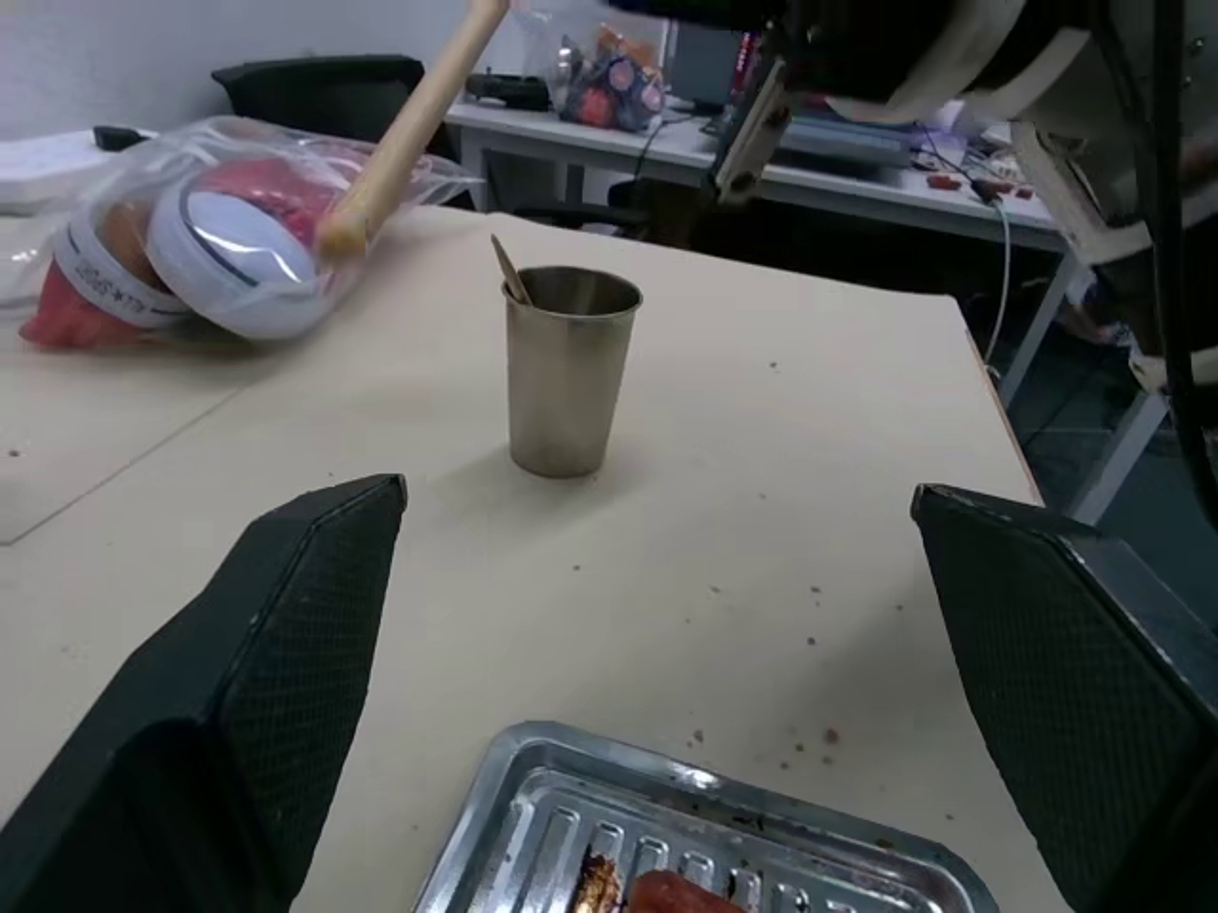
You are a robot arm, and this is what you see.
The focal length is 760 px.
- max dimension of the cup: 3.9 in
